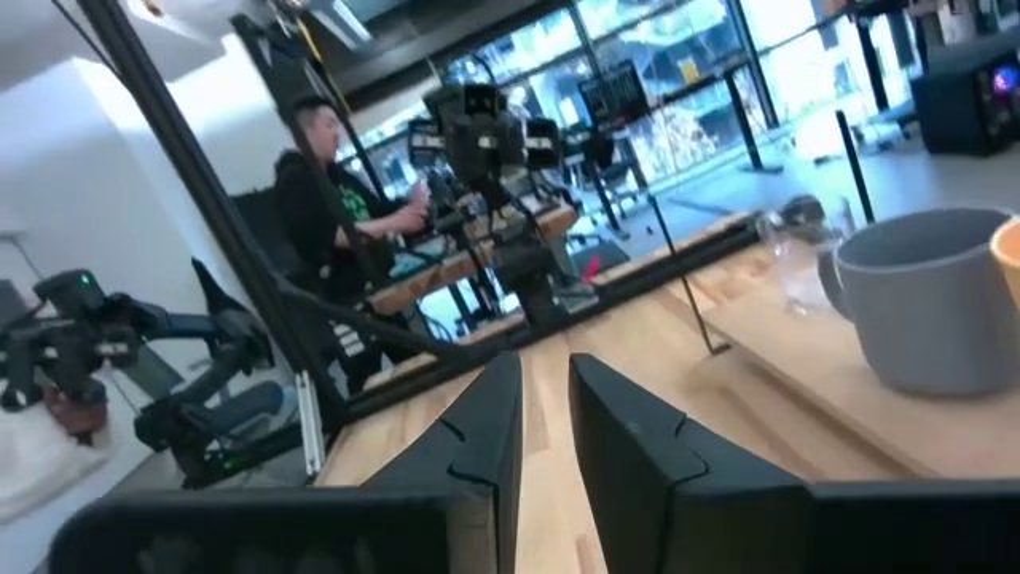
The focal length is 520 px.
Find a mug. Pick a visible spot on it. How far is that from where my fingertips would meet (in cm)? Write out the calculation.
Where the fingertips would meet: at (559, 375), depth ≈ 10.9 cm
Mug: at (912, 276), depth ≈ 27.1 cm
Ahead = object depth − fingertip depth = 27.1 − 10.9 = 16.2 cm
Right of the fingertips ≈ 20.2 cm
Down from the fingertips ≈ -2.4 cm
Straight-line distance = √(ahead² + right² + down²) = √(16.2² + 20.2² + (-2.4)²) = 26.0 cm
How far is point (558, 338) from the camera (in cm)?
76.8
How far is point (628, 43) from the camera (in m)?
4.285
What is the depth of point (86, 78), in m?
3.203
